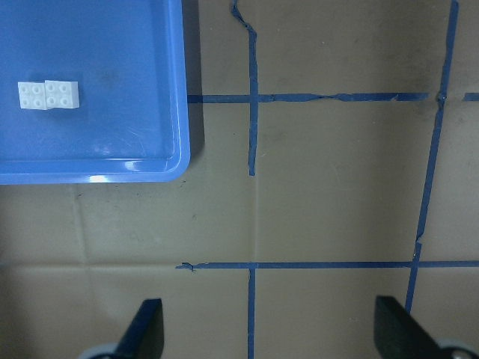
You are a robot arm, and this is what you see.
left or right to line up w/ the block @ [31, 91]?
left
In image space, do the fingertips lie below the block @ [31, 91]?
yes
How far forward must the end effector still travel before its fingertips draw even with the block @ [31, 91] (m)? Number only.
0.272
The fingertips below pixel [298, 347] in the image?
no
